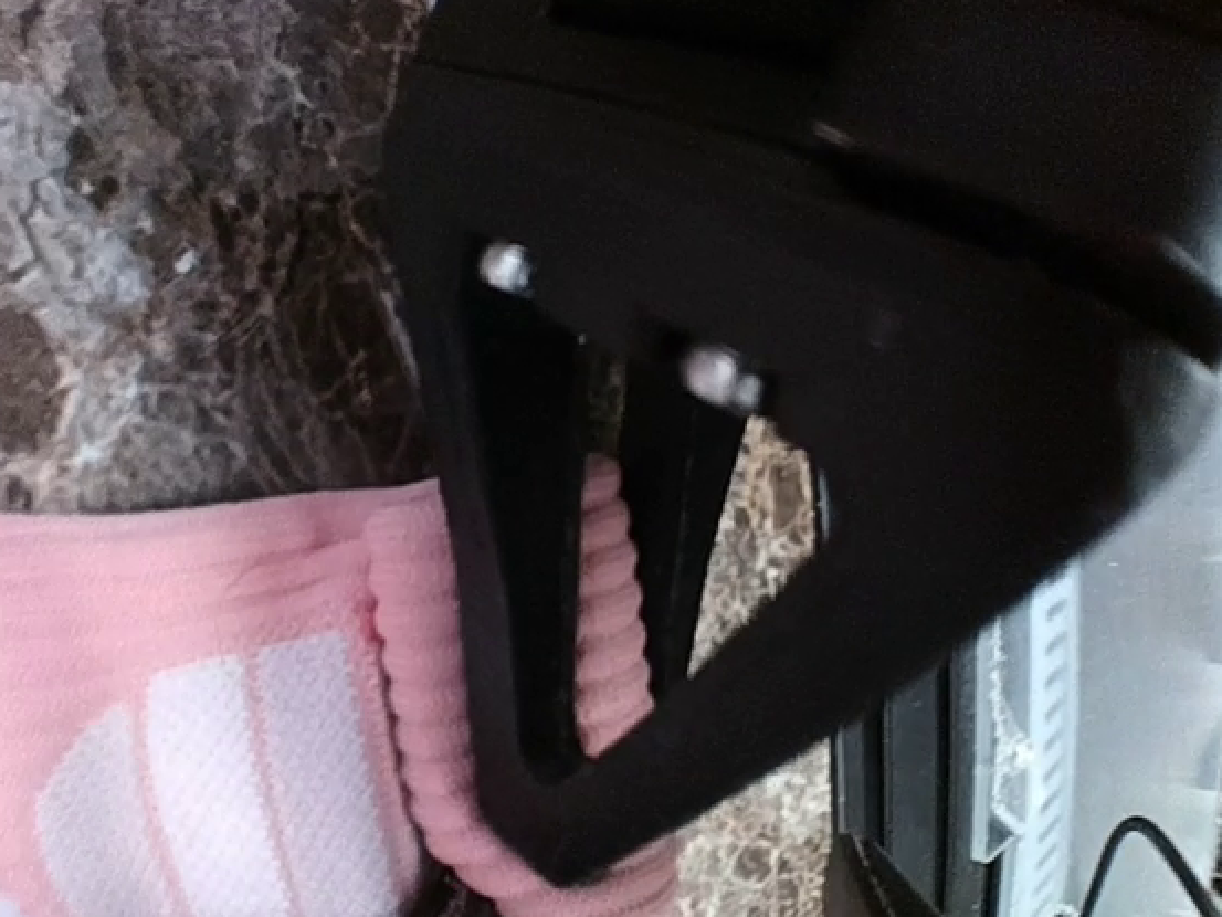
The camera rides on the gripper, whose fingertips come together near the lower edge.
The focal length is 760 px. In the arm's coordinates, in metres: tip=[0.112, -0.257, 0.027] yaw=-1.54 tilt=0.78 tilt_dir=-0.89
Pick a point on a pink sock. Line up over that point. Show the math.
Pink sock: at (191, 836)
Where the gripper would land: (588, 835)
Gap right in the image: about -0.058 m
Gap up in the image: about 0.014 m
Image right, in the arm's axes = (cos(yaw), sin(yaw)) = (cos(-1.54), sin(-1.54)) = (0.031, -1.000)
Image up, in the arm's axes = (-sin(yaw), cos(yaw)) = (1.000, 0.031)
Move = gap right * image right + gap up * image up = -0.058 * (0.031, -1.000) + 0.014 * (1.000, 0.031) = (0.012, 0.058) m
Goal = tip + move = (0.112, -0.257) + (0.012, 0.058) = (0.124, -0.199) m
Distance to move = sqrt(0.012^2 + 0.058^2) = 0.059 m
Lined up before moving (within 0.02 m)? 0.059 >= 0.02, so no
